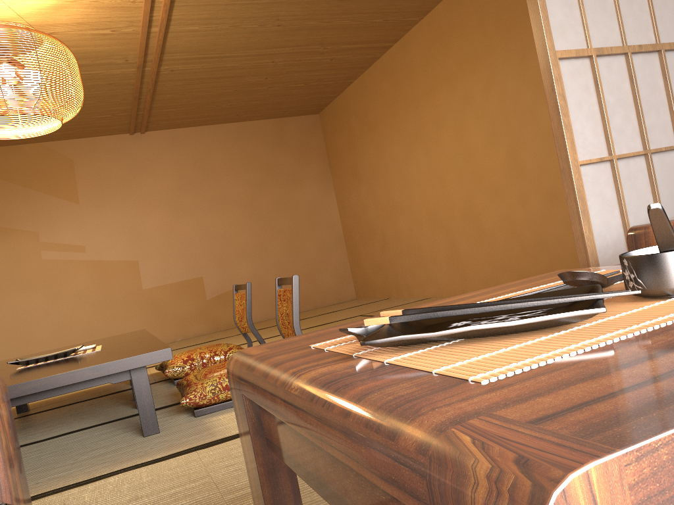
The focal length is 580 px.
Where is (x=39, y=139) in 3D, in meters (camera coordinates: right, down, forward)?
(-3.23, -1.36, 6.35)

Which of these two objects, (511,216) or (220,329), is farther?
(220,329)

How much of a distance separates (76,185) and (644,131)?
6.26m

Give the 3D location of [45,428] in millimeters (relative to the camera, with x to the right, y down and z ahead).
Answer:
(-1570, 884, 3139)

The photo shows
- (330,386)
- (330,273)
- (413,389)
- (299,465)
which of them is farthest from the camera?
(330,273)

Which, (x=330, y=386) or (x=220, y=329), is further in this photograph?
(x=220, y=329)

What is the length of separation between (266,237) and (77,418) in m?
4.32

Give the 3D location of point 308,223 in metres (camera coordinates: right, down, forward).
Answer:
(-0.37, -0.53, 7.55)

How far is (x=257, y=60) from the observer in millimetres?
5337

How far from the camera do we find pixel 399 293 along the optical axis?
21.5 ft

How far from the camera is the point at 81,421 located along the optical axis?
3.12m

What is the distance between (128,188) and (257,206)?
60.1 inches

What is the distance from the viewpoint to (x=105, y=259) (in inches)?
262

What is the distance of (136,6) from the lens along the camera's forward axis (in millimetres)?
3904

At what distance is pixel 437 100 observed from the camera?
5169 millimetres

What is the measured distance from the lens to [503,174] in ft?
14.9

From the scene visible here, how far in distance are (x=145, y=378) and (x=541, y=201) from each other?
3019 millimetres

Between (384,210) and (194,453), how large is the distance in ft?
15.5

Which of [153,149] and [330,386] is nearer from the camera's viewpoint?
[330,386]

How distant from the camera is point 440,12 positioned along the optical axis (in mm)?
4890

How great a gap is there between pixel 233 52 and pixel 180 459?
3921mm

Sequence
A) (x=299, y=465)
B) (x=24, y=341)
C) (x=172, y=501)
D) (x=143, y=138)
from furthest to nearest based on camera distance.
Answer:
1. (x=143, y=138)
2. (x=24, y=341)
3. (x=172, y=501)
4. (x=299, y=465)

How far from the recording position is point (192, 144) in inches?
279
